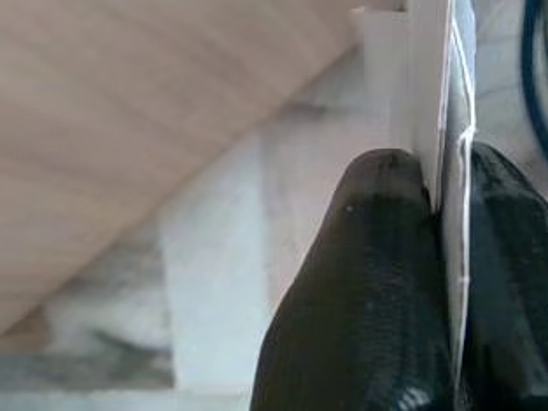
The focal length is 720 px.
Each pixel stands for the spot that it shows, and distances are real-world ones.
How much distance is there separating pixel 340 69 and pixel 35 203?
1.056 ft

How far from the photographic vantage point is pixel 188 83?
1.670 feet

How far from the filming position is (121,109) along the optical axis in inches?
19.27

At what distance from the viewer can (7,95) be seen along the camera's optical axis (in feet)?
1.360

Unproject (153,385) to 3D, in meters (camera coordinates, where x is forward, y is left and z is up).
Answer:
(0.740, 0.115, -0.174)

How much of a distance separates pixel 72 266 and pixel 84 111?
247 mm

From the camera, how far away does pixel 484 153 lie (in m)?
0.077

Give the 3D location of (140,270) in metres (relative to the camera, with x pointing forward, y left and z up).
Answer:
(0.755, 0.132, -0.064)

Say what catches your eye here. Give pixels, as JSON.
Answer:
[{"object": "folded white paper scrap", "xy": [435, 32]}]

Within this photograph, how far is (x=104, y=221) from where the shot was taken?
62.9cm

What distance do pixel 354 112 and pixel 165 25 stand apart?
29.8 cm

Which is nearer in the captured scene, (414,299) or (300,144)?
(414,299)

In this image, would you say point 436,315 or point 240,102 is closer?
point 436,315

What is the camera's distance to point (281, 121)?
0.721m

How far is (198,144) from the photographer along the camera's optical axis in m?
0.608

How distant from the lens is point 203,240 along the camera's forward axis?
0.731 meters
